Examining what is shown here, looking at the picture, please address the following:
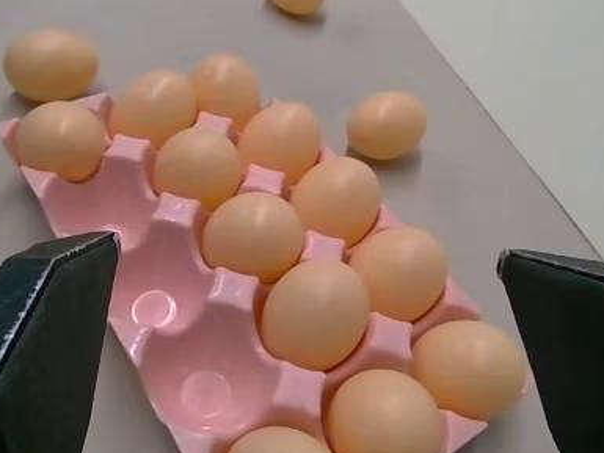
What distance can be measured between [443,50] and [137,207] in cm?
26.7

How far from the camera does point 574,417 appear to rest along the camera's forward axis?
83 mm

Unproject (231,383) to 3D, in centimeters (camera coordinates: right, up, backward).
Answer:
(-2.6, -5.8, -22.9)

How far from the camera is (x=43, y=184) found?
0.25 m

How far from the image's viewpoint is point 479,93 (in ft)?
1.34

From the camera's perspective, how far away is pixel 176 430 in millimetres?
196

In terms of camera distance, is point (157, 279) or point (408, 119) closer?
point (157, 279)

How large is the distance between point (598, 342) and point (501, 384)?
15.9 centimetres

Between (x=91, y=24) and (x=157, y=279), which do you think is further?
(x=91, y=24)

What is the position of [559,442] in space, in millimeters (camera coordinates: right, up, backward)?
(36, -30, -87)

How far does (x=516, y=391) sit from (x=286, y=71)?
0.23 metres

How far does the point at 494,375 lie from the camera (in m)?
0.23

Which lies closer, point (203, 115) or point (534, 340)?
point (534, 340)

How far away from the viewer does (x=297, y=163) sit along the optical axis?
290 millimetres

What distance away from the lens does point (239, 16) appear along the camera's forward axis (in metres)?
0.41

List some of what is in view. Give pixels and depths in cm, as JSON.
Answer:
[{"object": "carton", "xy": [167, 315], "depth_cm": 24.2}]

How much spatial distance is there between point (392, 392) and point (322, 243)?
2.82 inches

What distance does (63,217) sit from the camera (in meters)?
0.26
